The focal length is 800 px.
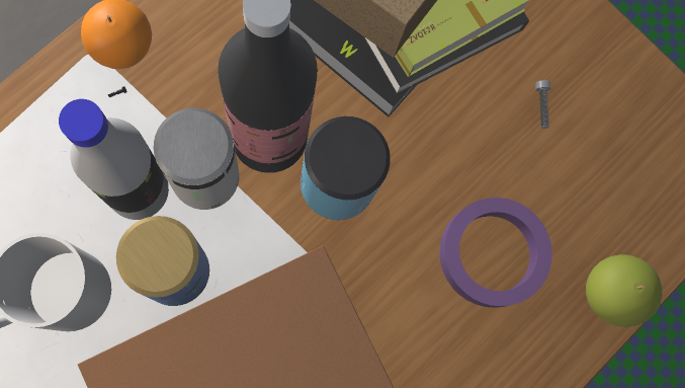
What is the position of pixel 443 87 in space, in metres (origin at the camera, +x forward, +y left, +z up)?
(0.816, -0.103, 0.108)

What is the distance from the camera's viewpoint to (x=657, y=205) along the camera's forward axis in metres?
0.810

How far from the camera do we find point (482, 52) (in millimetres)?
828

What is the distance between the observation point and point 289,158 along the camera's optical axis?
2.461 ft

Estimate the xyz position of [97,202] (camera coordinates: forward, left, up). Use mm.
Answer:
(762, 236, -8)

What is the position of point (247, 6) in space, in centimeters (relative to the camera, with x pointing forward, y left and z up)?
(49.5, 5.9, 11.6)

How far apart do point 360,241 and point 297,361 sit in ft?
0.476

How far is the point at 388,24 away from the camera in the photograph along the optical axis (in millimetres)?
671

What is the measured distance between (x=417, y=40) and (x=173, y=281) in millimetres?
306

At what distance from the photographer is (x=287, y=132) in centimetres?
65.5

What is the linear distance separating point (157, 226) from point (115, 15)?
0.223 metres

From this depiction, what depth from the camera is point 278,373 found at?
0.683 metres

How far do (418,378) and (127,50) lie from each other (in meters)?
0.413

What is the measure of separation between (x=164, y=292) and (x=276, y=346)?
115 millimetres

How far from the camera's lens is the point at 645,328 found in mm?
1647

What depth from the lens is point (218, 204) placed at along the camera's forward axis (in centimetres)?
75.3

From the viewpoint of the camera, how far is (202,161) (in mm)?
654
